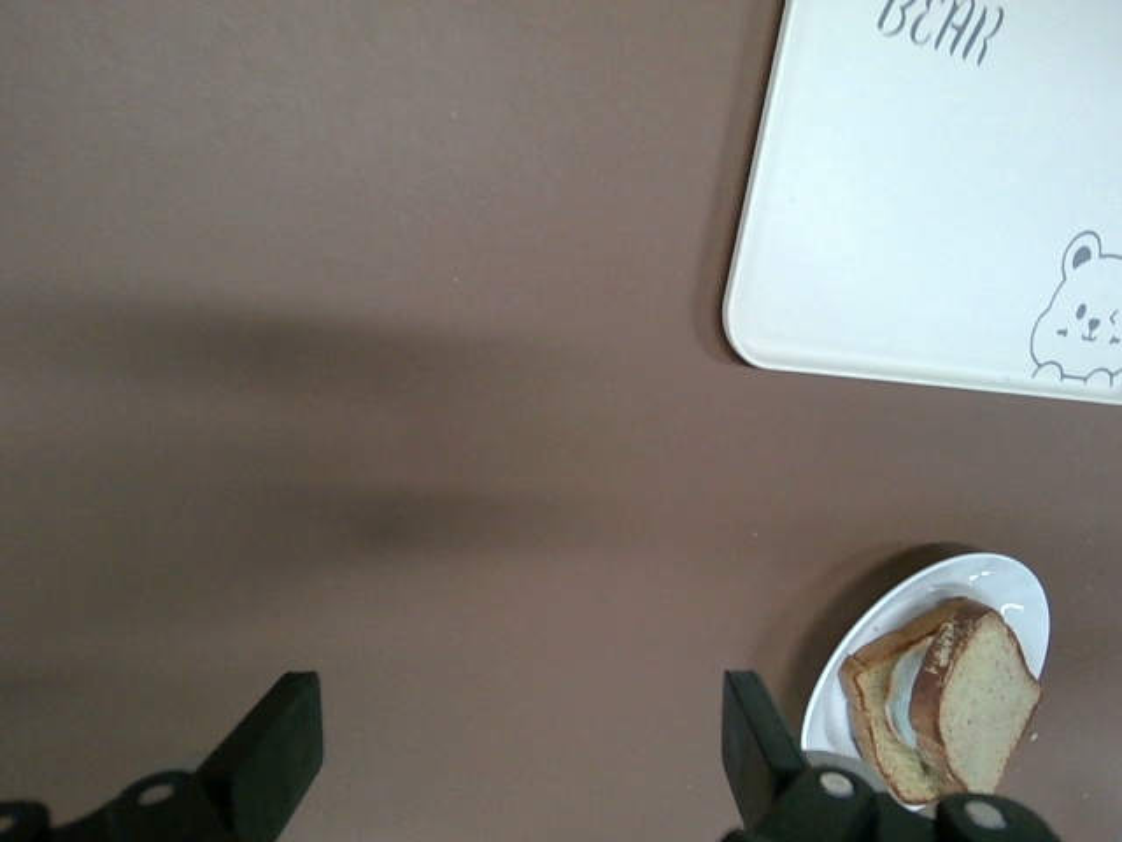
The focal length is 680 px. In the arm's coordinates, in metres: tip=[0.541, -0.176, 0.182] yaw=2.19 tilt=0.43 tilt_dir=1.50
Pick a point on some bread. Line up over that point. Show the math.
Bread: pixel (975, 693)
Where the gripper would land: (418, 436)
Error right in the picture ≈ 0.332 m
Error up in the picture ≈ -0.207 m
Picture right, in the arm's axes = (cos(yaw), sin(yaw)) = (cos(2.19), sin(2.19)) = (-0.580, 0.814)
Picture up, in the arm's axes = (-sin(yaw), cos(yaw)) = (-0.814, -0.580)
Move = error right × picture right + error up × picture up = 0.332 × (-0.580, 0.814) + (-0.207) × (-0.814, -0.580) = (-0.024, 0.390) m
Goal = tip + move = (0.541, -0.176) + (-0.024, 0.390) = (0.517, 0.214) m
Distance to move = √((-0.024)² + 0.390²) = 0.391 m
Lined up before moving (within 0.02 m)? 0.391 ≥ 0.02, so no
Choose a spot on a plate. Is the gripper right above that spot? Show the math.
Plate: pixel (994, 579)
Where the gripper would land: (418, 436)
Error right in the picture ≈ 0.381 m
Error up in the picture ≈ -0.155 m
Picture right, in the arm's axes = (cos(yaw), sin(yaw)) = (cos(2.19), sin(2.19)) = (-0.580, 0.814)
Picture up, in the arm's axes = (-sin(yaw), cos(yaw)) = (-0.814, -0.580)
Move = error right × picture right + error up × picture up = 0.381 × (-0.580, 0.814) + (-0.155) × (-0.814, -0.580) = (-0.095, 0.400) m
Goal = tip + move = (0.541, -0.176) + (-0.095, 0.400) = (0.446, 0.224) m
Distance to move = √((-0.095)² + 0.400²) = 0.411 m
Lined up (within 0.02 m)? 0.411 ≥ 0.02, so no
